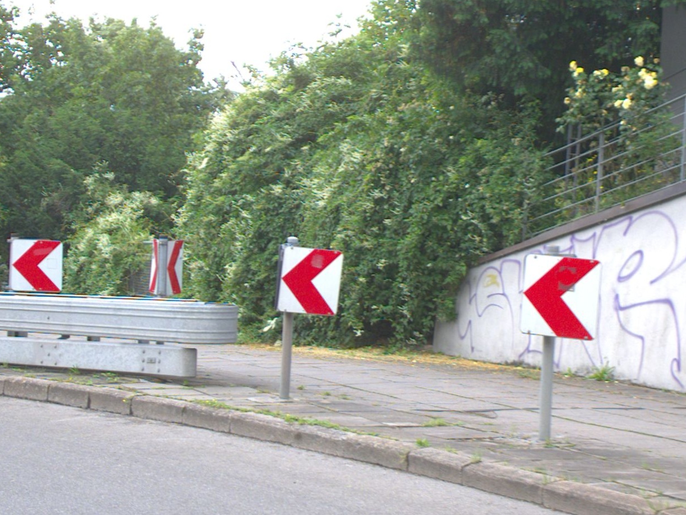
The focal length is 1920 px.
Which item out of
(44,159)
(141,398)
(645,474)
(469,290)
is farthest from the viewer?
(44,159)

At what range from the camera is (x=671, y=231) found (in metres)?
17.4

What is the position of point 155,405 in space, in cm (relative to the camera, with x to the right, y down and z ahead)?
(-148, 115, 1506)

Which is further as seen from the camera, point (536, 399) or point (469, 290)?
point (469, 290)

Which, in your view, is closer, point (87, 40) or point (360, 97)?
point (360, 97)

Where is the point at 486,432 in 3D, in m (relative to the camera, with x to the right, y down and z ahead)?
(0.97, 1.17, 12.99)

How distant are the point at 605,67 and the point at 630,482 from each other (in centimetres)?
1046

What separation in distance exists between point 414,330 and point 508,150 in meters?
2.28

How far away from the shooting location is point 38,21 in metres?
45.5

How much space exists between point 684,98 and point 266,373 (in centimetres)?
590

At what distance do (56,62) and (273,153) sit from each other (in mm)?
24039

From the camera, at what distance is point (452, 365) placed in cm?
1921

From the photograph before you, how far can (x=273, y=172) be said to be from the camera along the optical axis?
75.9ft

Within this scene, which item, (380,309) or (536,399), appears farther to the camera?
(380,309)

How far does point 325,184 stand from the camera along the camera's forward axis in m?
22.5

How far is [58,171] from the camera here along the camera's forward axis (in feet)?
121

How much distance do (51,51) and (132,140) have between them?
9991 millimetres

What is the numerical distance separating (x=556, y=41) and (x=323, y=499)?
9697 mm

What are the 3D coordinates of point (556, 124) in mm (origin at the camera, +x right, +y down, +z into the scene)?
(2219, -1373, 20098)

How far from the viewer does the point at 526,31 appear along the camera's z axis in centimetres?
2270

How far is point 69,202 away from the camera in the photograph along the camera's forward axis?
121 ft

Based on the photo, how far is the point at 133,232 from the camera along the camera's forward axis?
31.9 metres

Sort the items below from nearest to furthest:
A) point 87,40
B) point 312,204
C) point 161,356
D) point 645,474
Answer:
point 645,474
point 161,356
point 312,204
point 87,40
